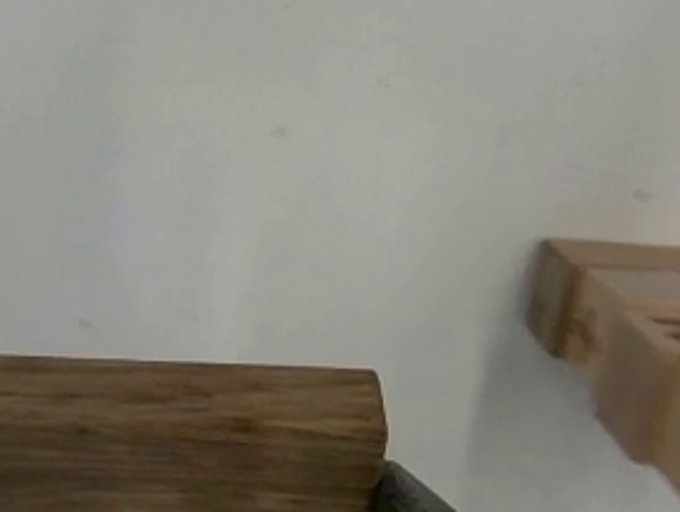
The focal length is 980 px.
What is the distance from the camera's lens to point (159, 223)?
0.308 meters

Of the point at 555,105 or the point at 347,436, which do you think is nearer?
the point at 347,436

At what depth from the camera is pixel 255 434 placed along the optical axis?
128 millimetres

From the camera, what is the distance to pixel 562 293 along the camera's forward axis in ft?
0.949

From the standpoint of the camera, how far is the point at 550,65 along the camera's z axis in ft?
1.011

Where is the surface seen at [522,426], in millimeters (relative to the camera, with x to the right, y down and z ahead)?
(62, 59, 342)

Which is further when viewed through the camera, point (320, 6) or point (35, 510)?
point (320, 6)

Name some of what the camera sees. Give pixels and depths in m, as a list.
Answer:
- dark brown wooden cuboid [161,468]: 0.129 m

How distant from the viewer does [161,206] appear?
30.7 centimetres

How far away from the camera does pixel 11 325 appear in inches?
12.29

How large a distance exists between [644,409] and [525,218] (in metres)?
0.098

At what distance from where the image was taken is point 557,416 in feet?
1.123

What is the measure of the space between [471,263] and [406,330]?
0.030 meters

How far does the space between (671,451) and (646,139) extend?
12.2cm

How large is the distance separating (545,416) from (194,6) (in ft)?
0.586

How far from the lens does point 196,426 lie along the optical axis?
12.7 cm

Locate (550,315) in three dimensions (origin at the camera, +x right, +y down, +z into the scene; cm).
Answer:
(6.1, 1.8, 29.7)

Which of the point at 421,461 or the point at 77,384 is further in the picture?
the point at 421,461
